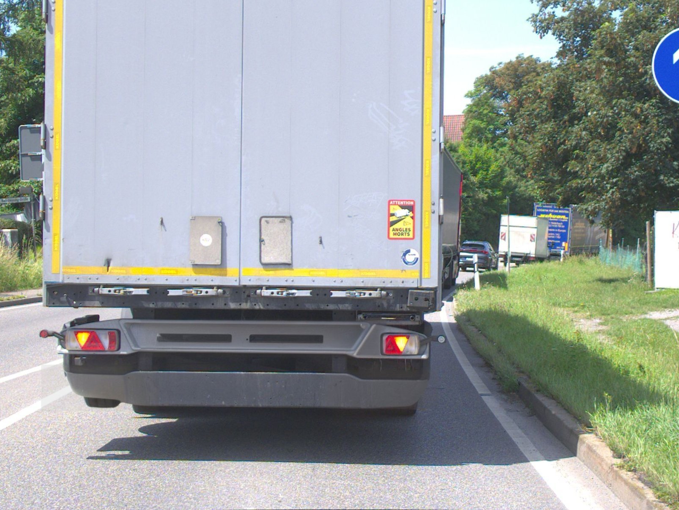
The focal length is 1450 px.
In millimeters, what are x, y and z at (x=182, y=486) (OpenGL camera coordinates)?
(-944, -1382, -8729)

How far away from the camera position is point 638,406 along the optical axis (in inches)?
424

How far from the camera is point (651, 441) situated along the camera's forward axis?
8935 millimetres

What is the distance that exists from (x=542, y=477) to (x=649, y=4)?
30741 millimetres

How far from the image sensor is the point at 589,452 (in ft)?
31.9

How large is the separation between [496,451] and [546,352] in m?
5.87

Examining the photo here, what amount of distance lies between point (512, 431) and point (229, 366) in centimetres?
252

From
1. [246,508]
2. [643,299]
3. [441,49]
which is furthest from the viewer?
[643,299]

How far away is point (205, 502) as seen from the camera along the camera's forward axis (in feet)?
26.6

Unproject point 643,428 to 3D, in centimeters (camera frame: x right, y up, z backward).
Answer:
(193, -109, -926)

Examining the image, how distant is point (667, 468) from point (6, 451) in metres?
4.54

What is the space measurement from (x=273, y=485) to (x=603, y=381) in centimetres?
474

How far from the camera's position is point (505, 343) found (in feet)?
59.9

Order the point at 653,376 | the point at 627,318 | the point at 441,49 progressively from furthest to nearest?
the point at 627,318 → the point at 653,376 → the point at 441,49

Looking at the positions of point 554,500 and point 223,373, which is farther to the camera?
point 223,373

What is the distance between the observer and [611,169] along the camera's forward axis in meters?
37.1

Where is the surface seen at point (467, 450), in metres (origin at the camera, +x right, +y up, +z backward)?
(0.89, -1.36, -10.19)

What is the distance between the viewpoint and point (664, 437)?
9.04 metres

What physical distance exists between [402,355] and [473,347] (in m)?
10.7

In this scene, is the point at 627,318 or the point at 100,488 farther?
the point at 627,318

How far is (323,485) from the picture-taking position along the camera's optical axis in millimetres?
8749

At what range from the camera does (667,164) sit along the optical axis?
118 feet
